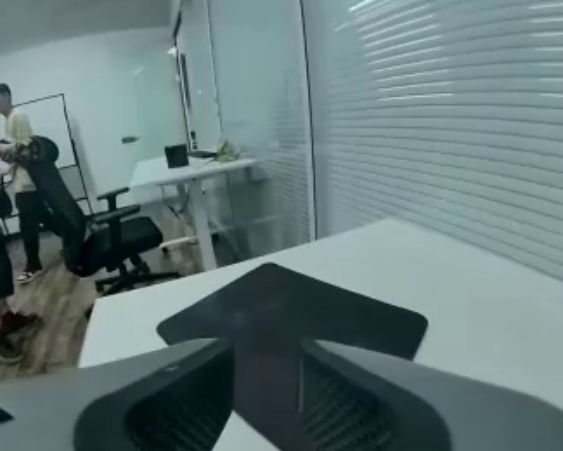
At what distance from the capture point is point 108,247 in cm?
135.6

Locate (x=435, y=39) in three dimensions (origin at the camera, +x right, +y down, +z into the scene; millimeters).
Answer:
(311, -364, 409)

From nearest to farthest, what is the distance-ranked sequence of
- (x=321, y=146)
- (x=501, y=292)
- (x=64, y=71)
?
(x=501, y=292) → (x=321, y=146) → (x=64, y=71)

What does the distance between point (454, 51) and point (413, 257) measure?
40.0cm

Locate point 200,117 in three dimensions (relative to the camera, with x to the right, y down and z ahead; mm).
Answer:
(-807, -1077, 2408)

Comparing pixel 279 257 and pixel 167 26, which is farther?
pixel 167 26

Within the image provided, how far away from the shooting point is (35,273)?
1.997m

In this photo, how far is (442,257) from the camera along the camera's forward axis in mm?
442

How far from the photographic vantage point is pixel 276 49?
2.921 feet

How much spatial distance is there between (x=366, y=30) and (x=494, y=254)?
582 millimetres

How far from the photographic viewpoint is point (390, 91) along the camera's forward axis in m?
0.547

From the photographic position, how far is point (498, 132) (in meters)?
0.373

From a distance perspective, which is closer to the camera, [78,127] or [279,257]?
[279,257]

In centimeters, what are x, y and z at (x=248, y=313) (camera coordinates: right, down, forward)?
(-4.5, 12.1, 35.1)

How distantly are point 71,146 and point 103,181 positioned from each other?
0.703 m

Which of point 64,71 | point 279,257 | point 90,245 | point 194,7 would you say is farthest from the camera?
point 64,71

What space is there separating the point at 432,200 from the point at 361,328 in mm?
371

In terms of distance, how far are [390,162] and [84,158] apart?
412.7 cm

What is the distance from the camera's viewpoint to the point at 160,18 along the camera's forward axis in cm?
304.5

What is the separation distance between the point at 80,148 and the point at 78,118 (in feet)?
1.411

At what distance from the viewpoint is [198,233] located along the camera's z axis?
143.9cm

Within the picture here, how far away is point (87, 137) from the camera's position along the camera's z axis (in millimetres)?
3115

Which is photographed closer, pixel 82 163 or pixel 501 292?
pixel 501 292
